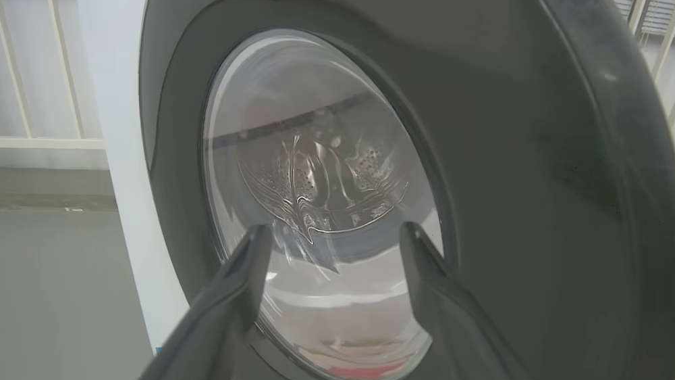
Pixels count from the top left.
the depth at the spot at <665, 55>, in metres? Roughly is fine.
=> approximately 1.26 metres
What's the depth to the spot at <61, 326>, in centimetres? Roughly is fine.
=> approximately 65 centimetres
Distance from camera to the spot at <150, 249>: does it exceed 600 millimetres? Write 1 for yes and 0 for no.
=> 0
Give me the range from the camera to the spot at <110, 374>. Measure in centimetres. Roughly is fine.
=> approximately 58 centimetres
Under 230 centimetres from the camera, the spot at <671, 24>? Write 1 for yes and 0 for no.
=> 1
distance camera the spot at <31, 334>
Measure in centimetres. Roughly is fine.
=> approximately 62 centimetres
